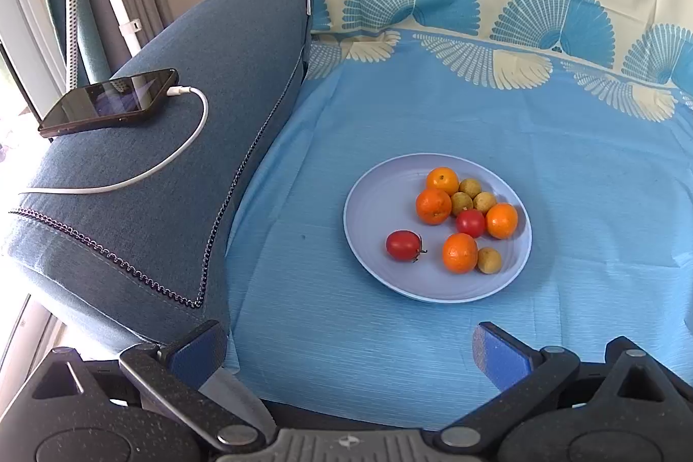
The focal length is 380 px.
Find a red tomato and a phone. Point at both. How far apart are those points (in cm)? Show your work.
Red tomato: at (403, 245), depth ≈ 35.8 cm
Phone: at (126, 100), depth ≈ 29.3 cm
Difference in the image plane ≈ 29.3 cm
Depth difference = 35.8 − 29.3 = 6.5 cm
Total distance = √(difference in the image plane² + depth difference²) = √(29.3² + 6.5²) = 30.0 cm
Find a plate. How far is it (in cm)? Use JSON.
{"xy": [380, 204], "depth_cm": 40.9}
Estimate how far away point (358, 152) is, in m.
0.476
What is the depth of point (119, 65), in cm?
69.8
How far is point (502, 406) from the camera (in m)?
0.069
